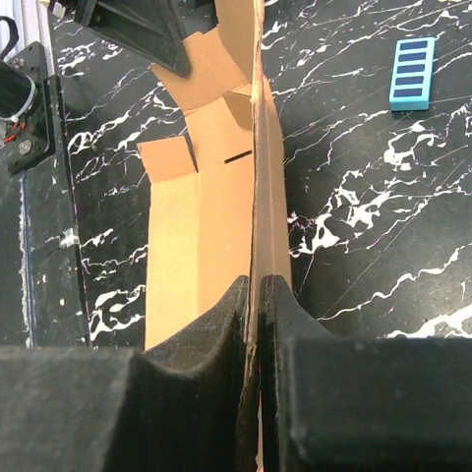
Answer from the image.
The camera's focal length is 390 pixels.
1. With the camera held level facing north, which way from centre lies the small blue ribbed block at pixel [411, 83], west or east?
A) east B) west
A
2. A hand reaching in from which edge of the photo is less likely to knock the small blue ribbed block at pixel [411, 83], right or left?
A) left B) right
A
